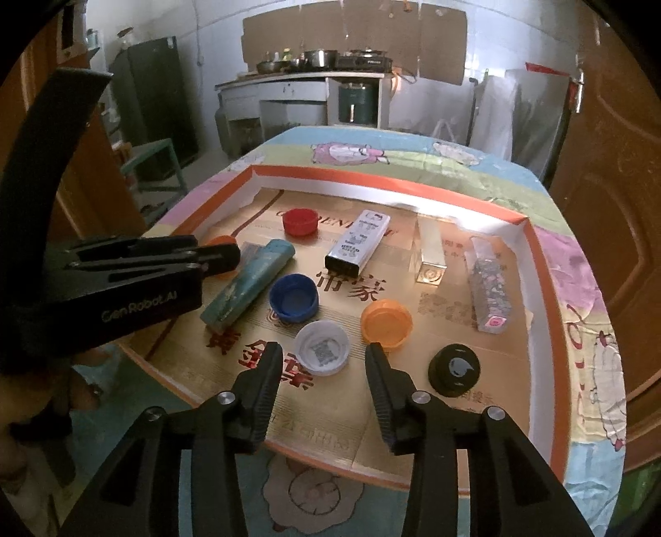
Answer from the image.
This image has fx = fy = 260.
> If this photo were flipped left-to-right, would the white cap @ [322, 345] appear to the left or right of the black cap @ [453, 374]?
Right.
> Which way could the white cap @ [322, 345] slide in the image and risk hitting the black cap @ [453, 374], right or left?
Right.
